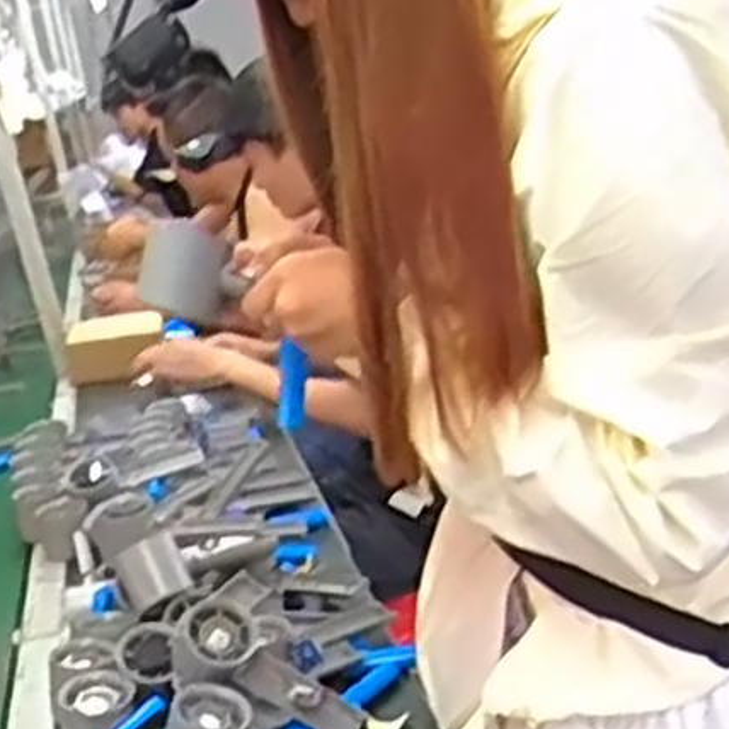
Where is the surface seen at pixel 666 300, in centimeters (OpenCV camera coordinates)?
(16.0, -3.4, 66.5)

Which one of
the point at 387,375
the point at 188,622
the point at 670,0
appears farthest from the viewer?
the point at 188,622

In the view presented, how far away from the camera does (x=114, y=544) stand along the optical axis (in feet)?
3.937

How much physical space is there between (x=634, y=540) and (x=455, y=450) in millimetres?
117

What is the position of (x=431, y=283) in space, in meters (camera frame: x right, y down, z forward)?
(0.039, -0.046, 0.724)

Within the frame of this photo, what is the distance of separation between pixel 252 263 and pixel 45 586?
605 mm

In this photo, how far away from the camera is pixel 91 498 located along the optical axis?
139.4 centimetres

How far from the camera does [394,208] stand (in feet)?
2.340

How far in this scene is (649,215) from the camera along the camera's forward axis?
655 millimetres

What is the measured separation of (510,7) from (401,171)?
0.105 m

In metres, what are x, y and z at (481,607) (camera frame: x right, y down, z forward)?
(0.083, 0.172, 0.877)

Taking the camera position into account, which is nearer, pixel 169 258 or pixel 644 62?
pixel 644 62

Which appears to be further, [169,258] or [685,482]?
[169,258]

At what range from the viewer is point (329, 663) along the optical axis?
1022 millimetres

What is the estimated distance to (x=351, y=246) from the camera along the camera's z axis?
724 millimetres

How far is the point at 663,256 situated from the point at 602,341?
5.9 cm

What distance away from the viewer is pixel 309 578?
3.932ft

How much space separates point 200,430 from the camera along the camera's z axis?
5.434 ft

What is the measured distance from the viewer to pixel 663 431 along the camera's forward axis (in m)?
0.699

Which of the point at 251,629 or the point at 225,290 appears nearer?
the point at 225,290

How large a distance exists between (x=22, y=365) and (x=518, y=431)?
1.781 metres

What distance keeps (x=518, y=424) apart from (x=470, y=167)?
14.8cm

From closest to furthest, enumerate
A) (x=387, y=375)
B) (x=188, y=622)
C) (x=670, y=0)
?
(x=670, y=0), (x=387, y=375), (x=188, y=622)
